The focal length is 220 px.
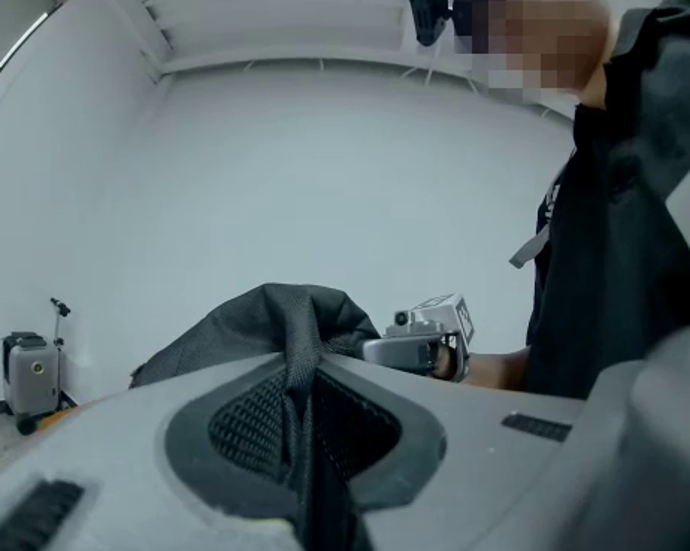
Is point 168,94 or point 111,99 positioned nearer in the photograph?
point 111,99

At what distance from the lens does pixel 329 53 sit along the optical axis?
0.960 m

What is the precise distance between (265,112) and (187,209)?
0.721 metres

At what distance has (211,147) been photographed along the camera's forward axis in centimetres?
98.9

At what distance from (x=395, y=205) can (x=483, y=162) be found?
0.606 metres

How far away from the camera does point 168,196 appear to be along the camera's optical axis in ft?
3.087

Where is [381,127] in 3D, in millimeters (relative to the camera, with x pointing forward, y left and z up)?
(1071, -225, 779)

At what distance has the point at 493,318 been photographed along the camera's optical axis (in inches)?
39.76

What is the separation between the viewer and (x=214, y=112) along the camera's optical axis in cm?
101.1

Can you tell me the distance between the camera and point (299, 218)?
0.994 metres

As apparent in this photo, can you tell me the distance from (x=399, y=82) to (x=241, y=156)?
1.070 meters

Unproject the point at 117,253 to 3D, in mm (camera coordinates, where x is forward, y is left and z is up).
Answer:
(871, 1265, 88)

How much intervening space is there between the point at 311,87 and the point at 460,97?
3.089 ft

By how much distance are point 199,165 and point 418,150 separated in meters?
1.197

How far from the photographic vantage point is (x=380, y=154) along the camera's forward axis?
105.5 cm

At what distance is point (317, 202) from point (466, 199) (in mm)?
746

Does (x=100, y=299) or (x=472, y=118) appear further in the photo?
(x=472, y=118)

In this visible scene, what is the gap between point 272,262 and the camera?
3.170 feet

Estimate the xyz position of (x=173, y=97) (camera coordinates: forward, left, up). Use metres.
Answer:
(0.997, 1.158, 1.252)

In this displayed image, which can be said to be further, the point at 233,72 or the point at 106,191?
the point at 233,72

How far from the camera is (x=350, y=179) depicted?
1031 mm
